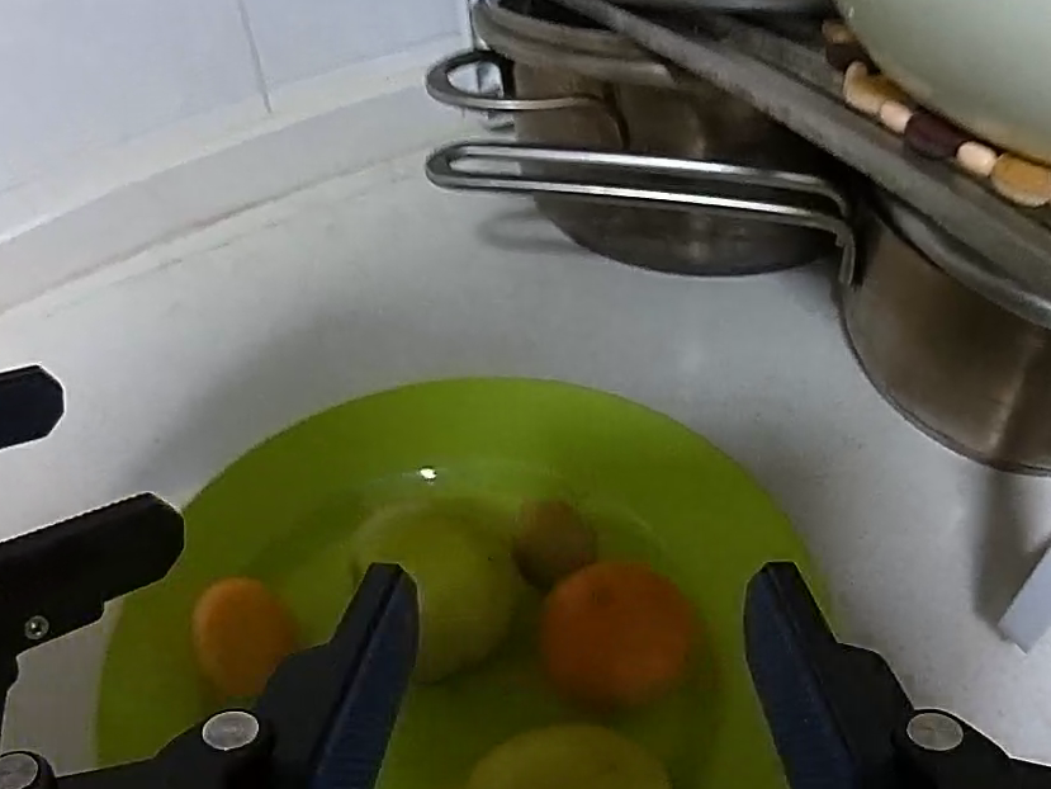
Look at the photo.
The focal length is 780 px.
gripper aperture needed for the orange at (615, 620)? ~41 mm.
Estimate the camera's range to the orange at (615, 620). ~191 mm.
